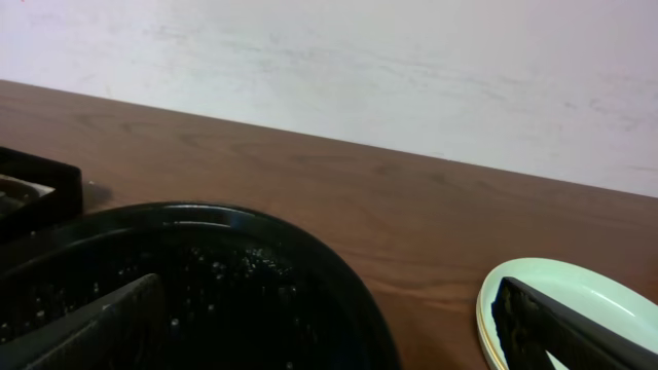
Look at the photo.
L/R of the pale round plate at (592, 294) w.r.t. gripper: right
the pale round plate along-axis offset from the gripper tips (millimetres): 172
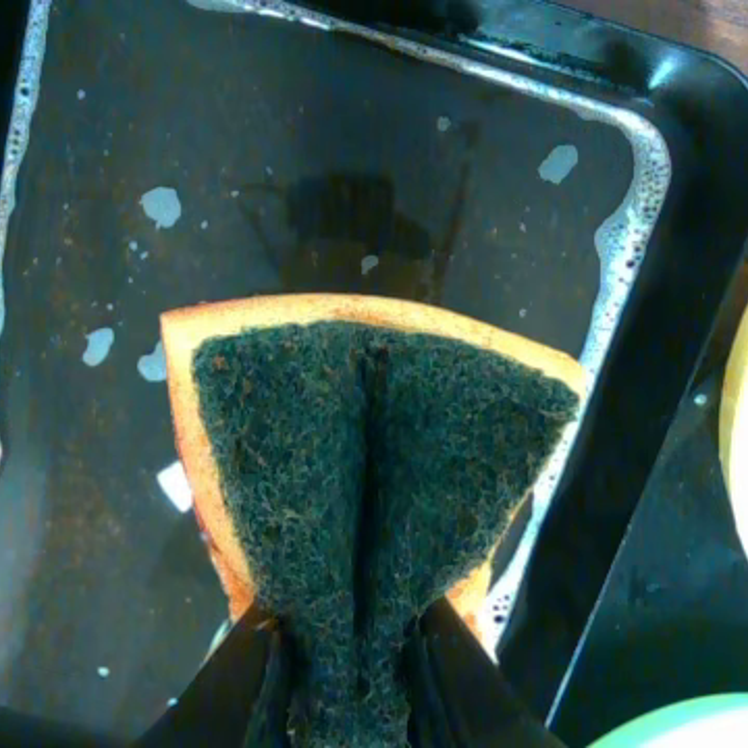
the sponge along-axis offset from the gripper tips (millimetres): 9
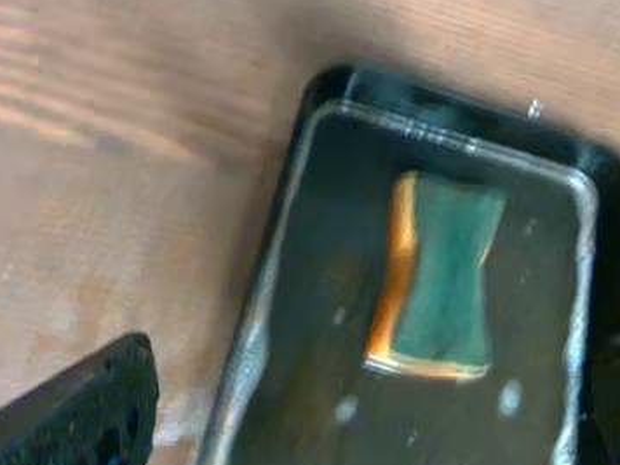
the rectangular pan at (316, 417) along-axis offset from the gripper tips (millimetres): 114
